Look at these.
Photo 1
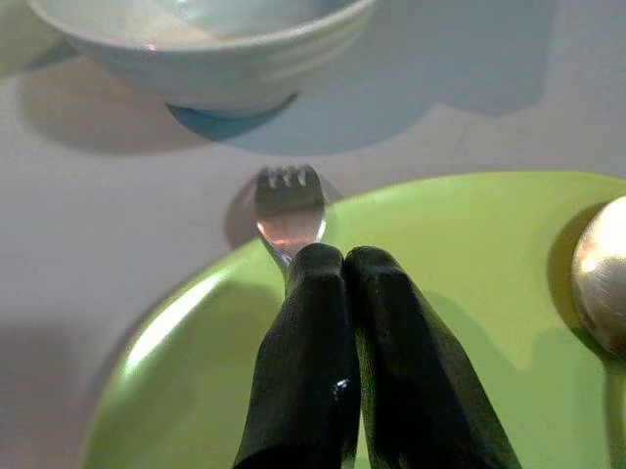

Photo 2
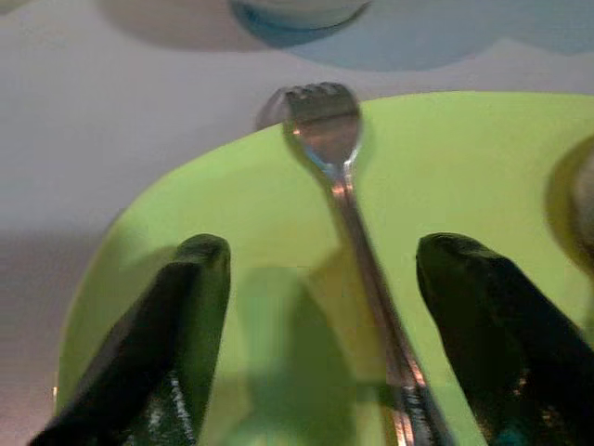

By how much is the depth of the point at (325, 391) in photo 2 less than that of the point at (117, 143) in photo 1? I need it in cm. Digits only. 9.1
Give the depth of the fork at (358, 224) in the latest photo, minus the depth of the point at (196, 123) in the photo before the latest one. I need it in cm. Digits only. -7.8
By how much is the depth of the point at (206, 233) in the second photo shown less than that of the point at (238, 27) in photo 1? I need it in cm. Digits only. 10.5
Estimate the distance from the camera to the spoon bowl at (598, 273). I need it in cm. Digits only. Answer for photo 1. 12.2
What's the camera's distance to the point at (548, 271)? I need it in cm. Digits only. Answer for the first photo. 13.1
